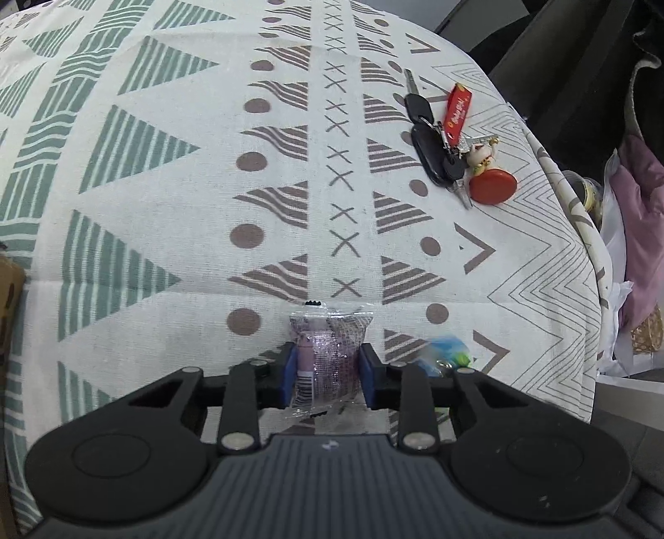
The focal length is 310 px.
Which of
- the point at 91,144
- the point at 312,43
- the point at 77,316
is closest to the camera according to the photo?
the point at 77,316

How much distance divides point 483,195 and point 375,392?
20.2cm

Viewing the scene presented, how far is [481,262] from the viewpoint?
22.1cm

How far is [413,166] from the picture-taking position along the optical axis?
0.22 metres

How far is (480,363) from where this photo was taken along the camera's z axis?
0.644 ft

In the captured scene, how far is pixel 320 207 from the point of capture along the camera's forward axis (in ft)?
0.60

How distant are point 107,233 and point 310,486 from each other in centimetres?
16.0

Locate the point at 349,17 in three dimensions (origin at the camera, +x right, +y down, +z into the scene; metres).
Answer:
(0.020, -0.274, 0.253)

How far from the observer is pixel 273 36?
0.694 ft

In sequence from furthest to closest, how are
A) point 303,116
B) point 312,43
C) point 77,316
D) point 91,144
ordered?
point 312,43 > point 303,116 > point 91,144 > point 77,316

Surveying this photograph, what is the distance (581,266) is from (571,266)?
1.4 cm

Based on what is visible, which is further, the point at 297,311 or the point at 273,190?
the point at 273,190

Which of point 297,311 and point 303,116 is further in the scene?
point 303,116

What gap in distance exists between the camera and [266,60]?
0.20 meters

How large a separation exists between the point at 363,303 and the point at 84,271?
0.524 feet

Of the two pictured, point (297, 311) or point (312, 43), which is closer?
point (297, 311)

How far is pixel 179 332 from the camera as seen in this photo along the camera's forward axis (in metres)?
0.14

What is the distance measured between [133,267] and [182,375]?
0.272 ft

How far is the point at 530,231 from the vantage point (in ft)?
0.77

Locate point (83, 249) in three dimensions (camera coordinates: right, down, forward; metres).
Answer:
(-0.135, -0.012, 0.128)

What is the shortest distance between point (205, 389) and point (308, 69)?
237 mm

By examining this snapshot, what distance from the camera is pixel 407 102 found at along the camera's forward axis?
23.8 cm

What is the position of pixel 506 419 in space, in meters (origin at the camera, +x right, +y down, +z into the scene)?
(0.042, 0.036, 0.060)
